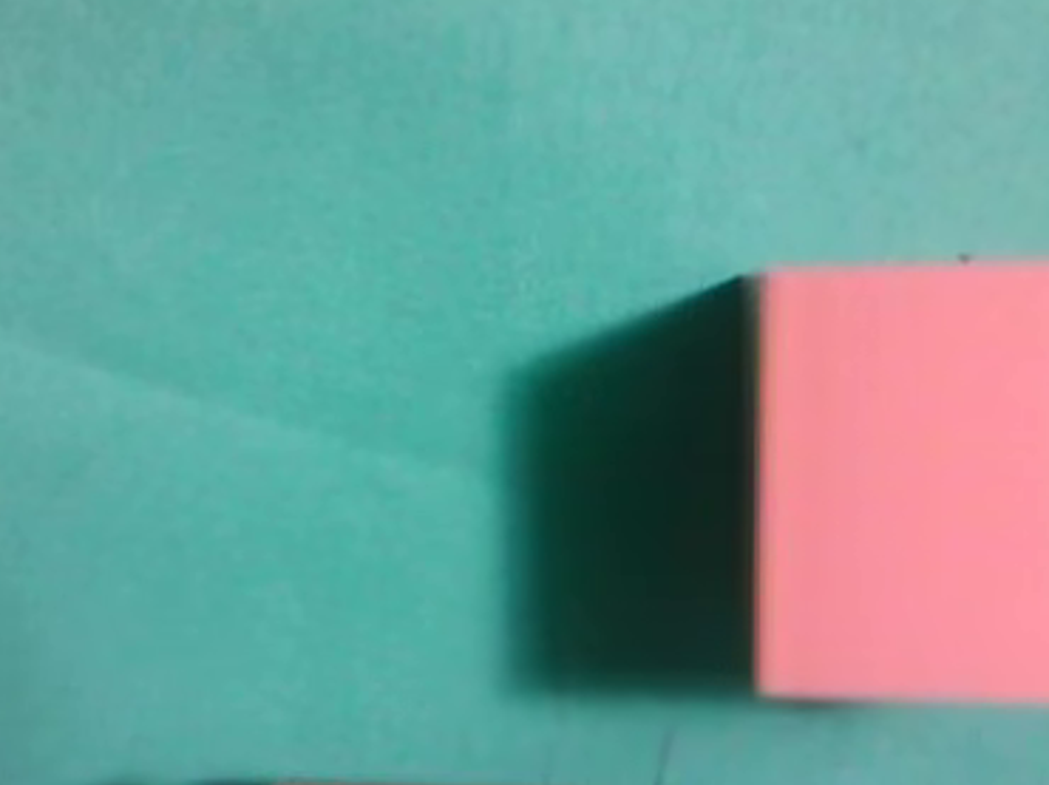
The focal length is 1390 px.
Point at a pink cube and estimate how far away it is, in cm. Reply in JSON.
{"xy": [993, 437], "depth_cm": 9.6}
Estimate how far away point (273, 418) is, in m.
0.137
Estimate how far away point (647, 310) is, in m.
0.128
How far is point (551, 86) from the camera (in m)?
0.128
